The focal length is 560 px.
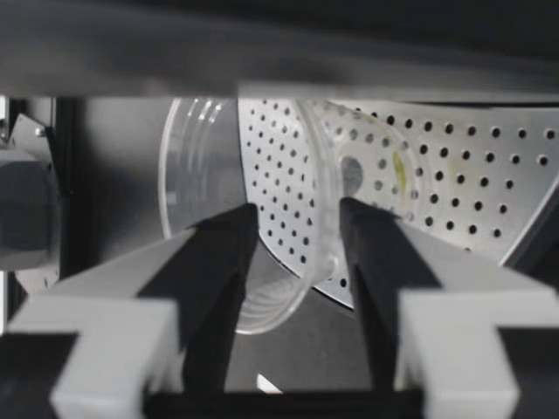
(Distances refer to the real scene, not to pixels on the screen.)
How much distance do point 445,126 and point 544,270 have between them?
0.065m

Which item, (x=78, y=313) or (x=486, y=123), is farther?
(x=486, y=123)

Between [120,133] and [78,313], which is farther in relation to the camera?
[120,133]

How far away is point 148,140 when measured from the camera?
45.0 cm

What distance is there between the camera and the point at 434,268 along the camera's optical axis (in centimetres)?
7.7

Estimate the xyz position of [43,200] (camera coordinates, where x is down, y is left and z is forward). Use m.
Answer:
(-0.018, 0.239, 0.568)

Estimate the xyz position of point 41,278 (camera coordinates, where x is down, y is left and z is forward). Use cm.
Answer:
(6.7, 25.7, 60.6)

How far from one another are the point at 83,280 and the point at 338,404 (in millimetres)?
39

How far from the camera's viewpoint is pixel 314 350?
310 mm

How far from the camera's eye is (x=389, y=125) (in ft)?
0.725

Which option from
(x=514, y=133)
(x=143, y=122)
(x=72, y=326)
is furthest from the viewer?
(x=143, y=122)

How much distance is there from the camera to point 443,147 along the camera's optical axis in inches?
8.02

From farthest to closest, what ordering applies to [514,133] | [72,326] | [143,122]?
[143,122]
[514,133]
[72,326]

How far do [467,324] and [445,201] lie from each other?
0.489ft

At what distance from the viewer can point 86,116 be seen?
55.3cm

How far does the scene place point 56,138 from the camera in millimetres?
572

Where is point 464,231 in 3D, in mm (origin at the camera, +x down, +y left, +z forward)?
(5, -67, 200)

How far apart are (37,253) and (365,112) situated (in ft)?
1.492

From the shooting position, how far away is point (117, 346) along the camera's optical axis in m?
0.062

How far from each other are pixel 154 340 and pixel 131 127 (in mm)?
436

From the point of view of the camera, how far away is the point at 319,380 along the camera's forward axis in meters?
0.308

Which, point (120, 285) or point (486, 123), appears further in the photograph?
point (486, 123)
